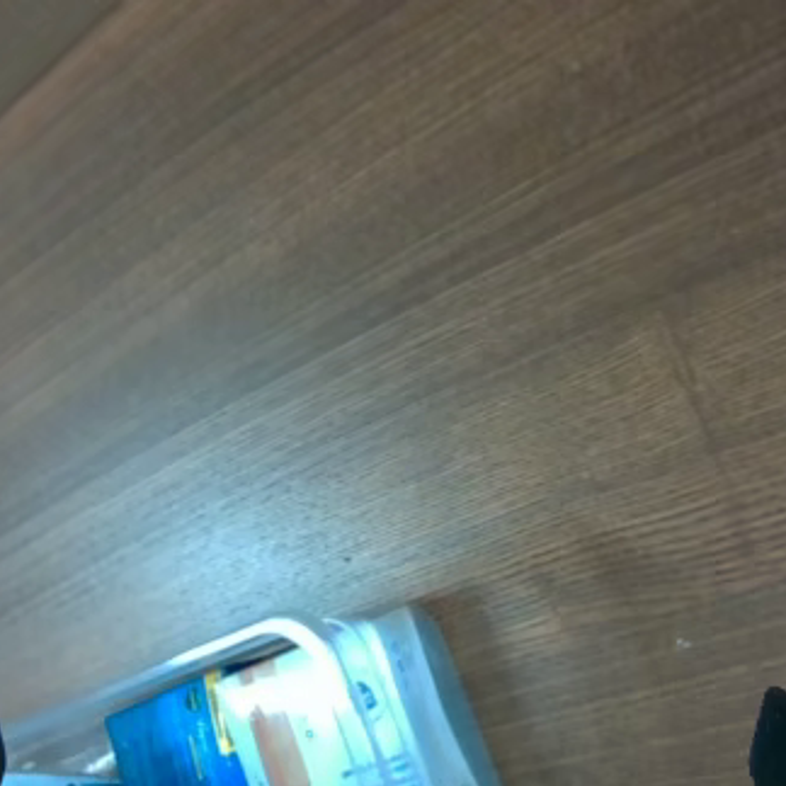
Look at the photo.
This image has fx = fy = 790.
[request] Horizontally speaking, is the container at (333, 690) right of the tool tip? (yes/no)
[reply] No
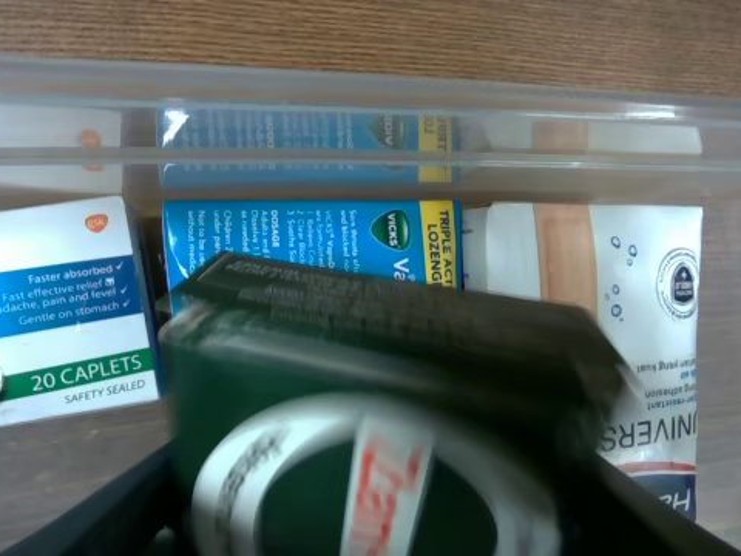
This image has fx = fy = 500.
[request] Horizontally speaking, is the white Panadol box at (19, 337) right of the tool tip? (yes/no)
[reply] No
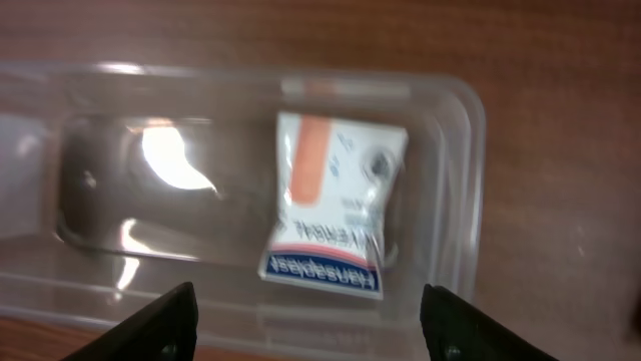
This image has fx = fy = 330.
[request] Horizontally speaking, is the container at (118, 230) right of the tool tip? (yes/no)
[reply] No
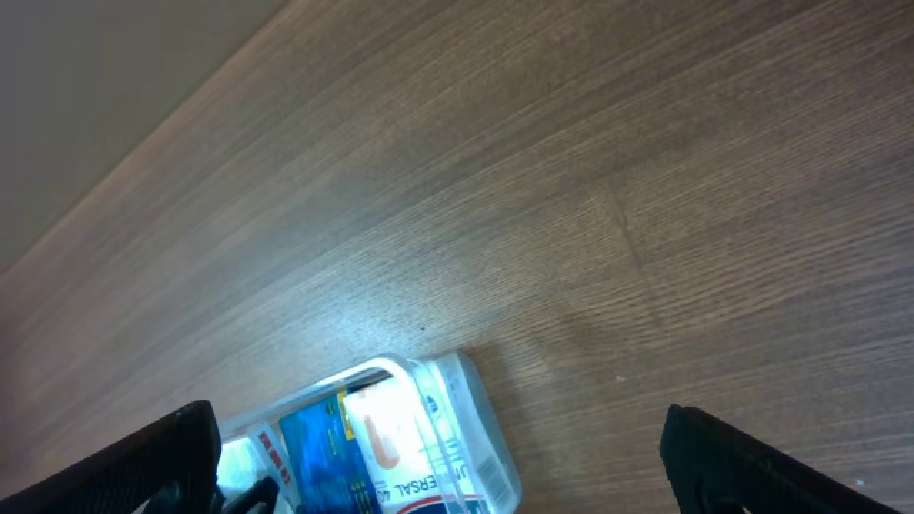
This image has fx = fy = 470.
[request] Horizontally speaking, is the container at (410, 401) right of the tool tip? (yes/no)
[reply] No
